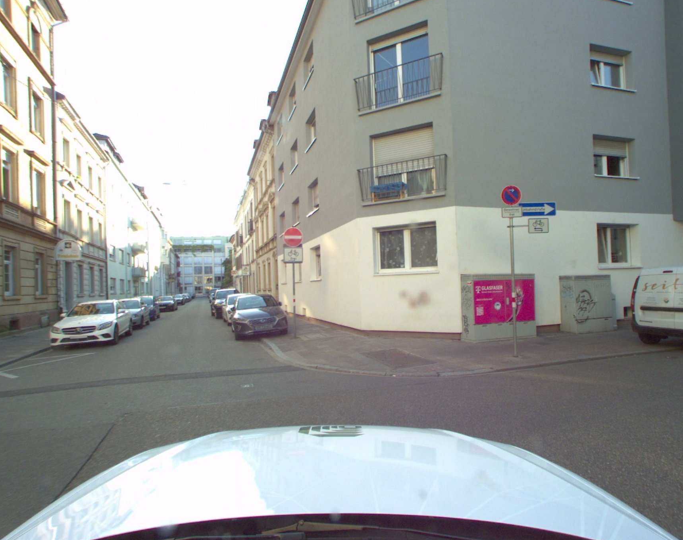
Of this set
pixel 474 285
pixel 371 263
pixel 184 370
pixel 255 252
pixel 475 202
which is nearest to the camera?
pixel 184 370

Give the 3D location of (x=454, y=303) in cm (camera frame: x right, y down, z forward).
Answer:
(288, 86, 1000)

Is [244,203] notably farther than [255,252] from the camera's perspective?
Yes

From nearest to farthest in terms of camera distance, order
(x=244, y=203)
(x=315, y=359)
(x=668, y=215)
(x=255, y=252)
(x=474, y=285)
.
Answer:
(x=315, y=359)
(x=474, y=285)
(x=668, y=215)
(x=255, y=252)
(x=244, y=203)

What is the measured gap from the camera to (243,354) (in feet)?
32.0

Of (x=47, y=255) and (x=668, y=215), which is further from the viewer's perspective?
(x=47, y=255)

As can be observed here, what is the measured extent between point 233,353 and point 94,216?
23700mm

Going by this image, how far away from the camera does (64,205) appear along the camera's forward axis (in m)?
21.5

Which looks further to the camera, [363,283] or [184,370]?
[363,283]

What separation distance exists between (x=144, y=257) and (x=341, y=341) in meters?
48.9

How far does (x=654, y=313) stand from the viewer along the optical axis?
865cm

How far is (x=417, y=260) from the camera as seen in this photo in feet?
35.6

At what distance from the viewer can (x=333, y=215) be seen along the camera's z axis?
13169mm

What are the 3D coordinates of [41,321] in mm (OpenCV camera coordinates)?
(-14058, 2391, 17352)

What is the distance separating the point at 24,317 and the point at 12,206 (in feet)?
15.1

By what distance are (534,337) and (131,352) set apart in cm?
1087

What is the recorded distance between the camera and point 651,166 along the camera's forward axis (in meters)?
12.6

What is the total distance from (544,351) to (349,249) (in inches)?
231

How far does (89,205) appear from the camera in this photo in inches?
1009

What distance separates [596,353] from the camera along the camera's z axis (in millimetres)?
8359

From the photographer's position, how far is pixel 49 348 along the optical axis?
39.2ft

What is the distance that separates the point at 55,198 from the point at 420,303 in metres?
20.2

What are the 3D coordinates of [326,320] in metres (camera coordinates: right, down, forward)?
(-0.61, 1.88, 14.39)
